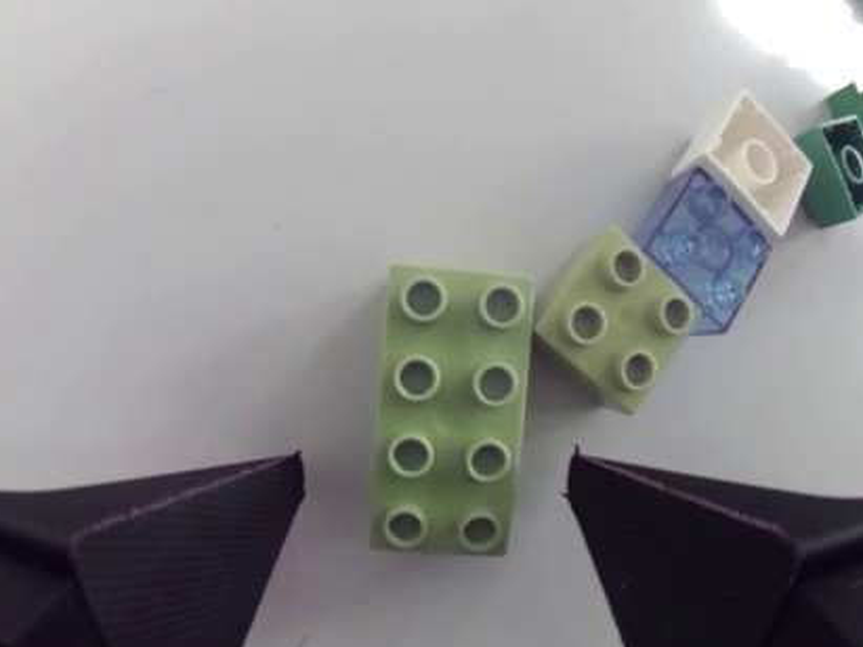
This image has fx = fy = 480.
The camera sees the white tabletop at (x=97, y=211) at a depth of 116 mm.
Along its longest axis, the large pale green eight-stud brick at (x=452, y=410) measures 61 mm.
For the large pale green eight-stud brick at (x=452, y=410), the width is 30 mm.
